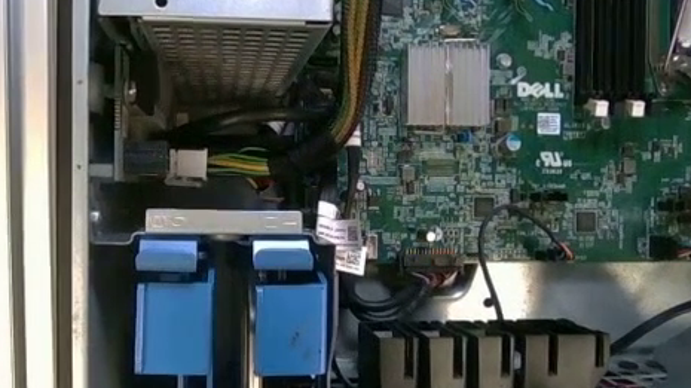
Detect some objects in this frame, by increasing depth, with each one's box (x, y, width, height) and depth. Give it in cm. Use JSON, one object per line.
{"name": "black cable bundle", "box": [163, 107, 164, 36], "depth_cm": 22.3}
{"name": "black cable bundle", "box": [342, 146, 19, 73], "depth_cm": 25.0}
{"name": "black cable bundle", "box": [477, 204, 97, 117], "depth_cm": 29.6}
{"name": "black cable bundle", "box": [339, 274, 92, 49], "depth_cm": 29.6}
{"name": "silver heat sink", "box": [401, 39, 91, 89], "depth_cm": 29.7}

